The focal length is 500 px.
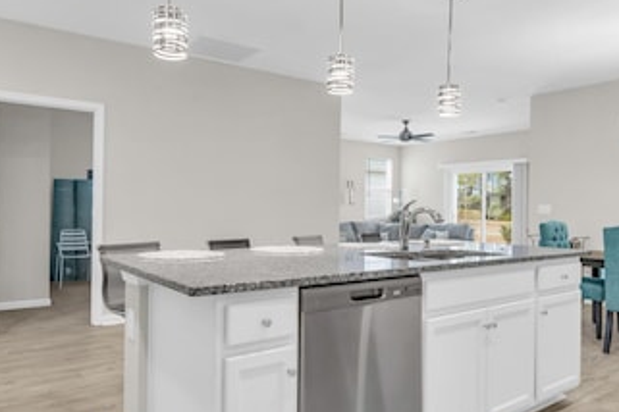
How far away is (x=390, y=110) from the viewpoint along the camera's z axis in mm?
7762

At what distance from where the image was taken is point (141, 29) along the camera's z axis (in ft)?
14.1

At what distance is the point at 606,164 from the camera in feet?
19.6

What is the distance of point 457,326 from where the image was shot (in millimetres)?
2193

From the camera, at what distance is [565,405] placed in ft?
9.51

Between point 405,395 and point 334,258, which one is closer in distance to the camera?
point 405,395

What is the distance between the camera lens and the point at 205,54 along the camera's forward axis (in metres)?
4.97

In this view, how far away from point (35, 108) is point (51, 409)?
3.72m

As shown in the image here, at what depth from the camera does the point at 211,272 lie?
1.72 metres

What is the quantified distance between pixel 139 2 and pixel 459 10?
2449 millimetres

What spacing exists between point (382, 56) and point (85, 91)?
9.44 feet

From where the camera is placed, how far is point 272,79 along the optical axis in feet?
18.6

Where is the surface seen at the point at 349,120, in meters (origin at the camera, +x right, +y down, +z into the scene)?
(0.69, -1.51, 8.69)

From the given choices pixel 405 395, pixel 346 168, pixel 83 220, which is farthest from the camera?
pixel 346 168

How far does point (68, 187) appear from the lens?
6.79 m

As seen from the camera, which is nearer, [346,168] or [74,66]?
[74,66]

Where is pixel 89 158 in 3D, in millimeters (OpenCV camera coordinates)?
(-3038, -657, 6797)

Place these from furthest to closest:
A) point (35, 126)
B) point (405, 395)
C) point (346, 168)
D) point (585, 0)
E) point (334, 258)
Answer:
point (346, 168), point (35, 126), point (585, 0), point (334, 258), point (405, 395)

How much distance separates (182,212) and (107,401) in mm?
2376

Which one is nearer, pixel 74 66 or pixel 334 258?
pixel 334 258

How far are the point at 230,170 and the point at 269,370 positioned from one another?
391cm

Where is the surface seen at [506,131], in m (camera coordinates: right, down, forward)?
(3.86, -1.48, 9.90)

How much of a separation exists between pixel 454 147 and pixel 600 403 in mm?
8538
